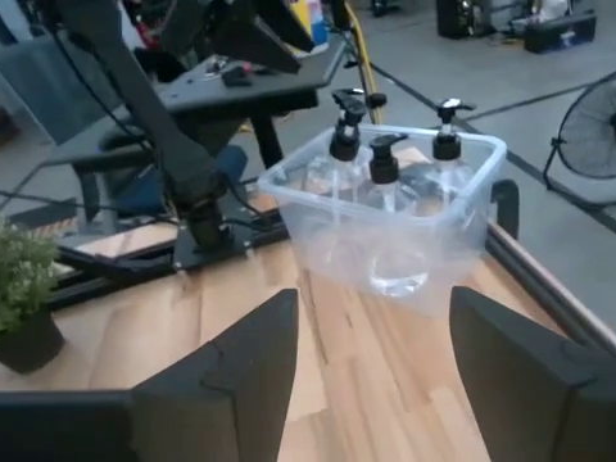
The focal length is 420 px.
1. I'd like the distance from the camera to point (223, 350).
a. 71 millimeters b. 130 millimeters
a. 71 millimeters
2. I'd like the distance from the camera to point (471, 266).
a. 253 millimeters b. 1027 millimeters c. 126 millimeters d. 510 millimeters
d. 510 millimeters
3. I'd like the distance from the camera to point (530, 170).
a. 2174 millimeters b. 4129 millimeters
a. 2174 millimeters
